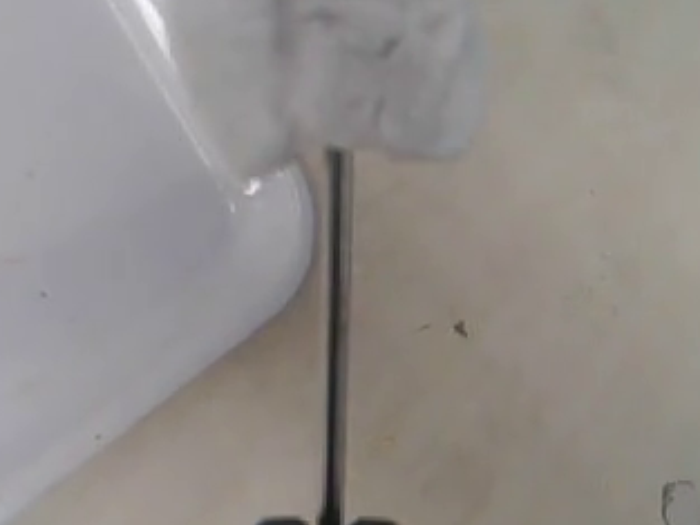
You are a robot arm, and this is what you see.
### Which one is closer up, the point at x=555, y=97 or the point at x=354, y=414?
point at x=354, y=414

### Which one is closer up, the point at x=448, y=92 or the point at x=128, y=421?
point at x=448, y=92

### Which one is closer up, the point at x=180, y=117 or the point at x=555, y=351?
point at x=180, y=117

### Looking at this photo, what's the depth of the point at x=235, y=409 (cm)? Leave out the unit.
27.1

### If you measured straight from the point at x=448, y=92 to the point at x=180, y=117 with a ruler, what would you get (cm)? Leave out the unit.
18.6

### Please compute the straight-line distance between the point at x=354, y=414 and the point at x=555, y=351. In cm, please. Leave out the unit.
8.8

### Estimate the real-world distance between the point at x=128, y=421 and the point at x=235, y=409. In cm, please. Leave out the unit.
3.4

